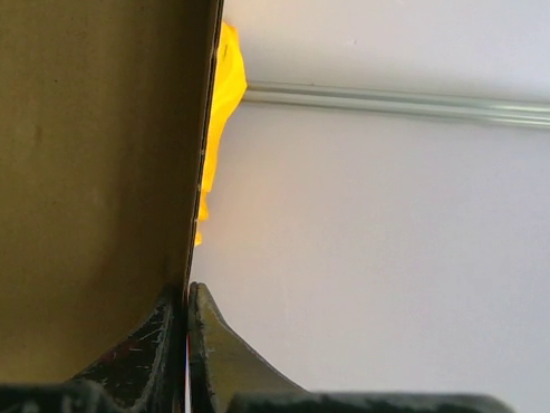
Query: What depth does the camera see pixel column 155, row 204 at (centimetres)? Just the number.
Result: 13.7
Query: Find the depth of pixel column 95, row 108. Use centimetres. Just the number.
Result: 12.9
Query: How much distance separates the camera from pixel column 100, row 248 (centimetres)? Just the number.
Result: 13.4
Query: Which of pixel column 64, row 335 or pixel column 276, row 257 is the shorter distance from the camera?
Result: pixel column 64, row 335
